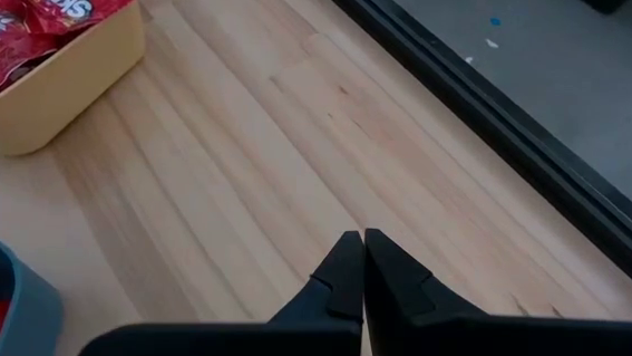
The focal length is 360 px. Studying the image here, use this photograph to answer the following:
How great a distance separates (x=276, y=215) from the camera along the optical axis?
0.246 m

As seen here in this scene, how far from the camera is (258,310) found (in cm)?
21.6

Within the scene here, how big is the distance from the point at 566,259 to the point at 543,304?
4.1cm

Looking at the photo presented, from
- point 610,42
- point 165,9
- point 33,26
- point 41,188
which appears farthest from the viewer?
point 610,42

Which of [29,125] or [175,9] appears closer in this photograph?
[29,125]

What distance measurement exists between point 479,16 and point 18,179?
195.1 cm

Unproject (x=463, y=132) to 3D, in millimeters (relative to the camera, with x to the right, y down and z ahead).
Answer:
(121, -38, 298)

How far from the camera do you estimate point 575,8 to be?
72.46 inches

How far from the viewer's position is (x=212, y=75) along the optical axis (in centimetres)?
30.1

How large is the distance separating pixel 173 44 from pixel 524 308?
1.102ft

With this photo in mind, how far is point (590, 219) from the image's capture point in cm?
25.8

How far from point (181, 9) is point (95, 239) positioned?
222mm

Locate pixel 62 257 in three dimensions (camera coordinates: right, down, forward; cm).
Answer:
(-15.5, 4.9, 22.0)

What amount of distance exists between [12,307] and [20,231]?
0.313 feet

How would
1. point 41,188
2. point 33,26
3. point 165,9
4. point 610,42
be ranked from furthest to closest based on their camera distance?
point 610,42 > point 165,9 > point 41,188 > point 33,26

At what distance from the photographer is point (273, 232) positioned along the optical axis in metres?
0.240

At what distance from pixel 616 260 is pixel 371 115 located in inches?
8.07

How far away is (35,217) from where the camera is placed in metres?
0.231

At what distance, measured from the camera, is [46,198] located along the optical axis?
0.779 ft

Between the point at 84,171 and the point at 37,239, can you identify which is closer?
the point at 37,239

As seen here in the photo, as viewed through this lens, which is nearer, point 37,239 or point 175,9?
point 37,239

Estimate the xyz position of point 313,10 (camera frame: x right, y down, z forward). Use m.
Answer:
(-0.002, -0.161, 0.351)

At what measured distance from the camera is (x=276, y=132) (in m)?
0.280
